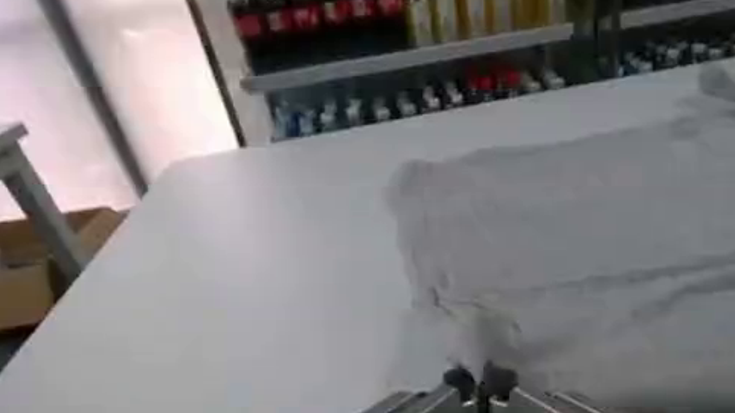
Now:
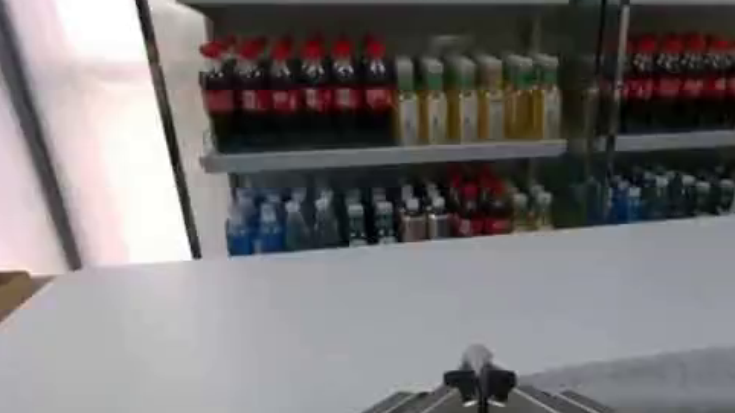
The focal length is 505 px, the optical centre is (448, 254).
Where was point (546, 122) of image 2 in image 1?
[552, 7]
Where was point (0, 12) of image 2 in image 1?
out of view
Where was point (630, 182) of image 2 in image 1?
[642, 57]
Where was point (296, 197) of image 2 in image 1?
[328, 109]
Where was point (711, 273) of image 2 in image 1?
[656, 110]
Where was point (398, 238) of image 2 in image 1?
hidden
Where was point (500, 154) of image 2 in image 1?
[513, 44]
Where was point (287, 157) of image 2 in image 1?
[316, 71]
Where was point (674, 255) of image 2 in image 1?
[631, 100]
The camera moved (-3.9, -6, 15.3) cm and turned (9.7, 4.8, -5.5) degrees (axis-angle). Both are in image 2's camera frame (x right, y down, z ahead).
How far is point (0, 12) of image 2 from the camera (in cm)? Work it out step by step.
Match in image 1: out of view, so can't triangulate
Depth ≈ 148.0 cm
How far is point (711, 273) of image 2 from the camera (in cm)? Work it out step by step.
Match in image 1: (656, 110)
Lens distortion: small
Without the rotation = (656, 110) rotated by (-9.7, -4.8, 5.5) degrees = (611, 219)
Parallax in x = 611 − 711 = -100 px
Pixels from centre = 611 − 448 = 163 px
Depth = (focal length × move right − pixels from centre × move ahead) ÷ parallax = (505 × (-3.9) − 163 × 15.3) ÷ (-100) = (-1969.5 − 2493.9) ÷ (-100) = -4463.4 ÷ (-100) = 44.6 cm
